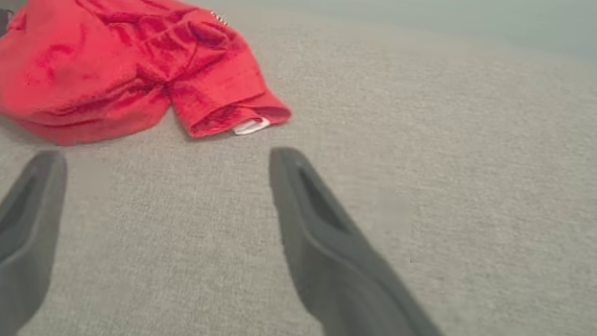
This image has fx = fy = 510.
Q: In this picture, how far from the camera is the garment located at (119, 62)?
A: Estimated at 283 mm.
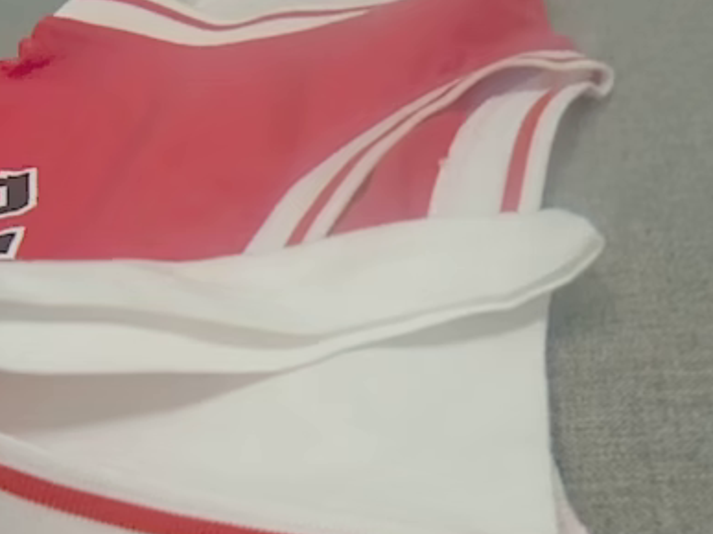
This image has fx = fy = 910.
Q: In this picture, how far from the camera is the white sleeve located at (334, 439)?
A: Estimated at 137 mm.
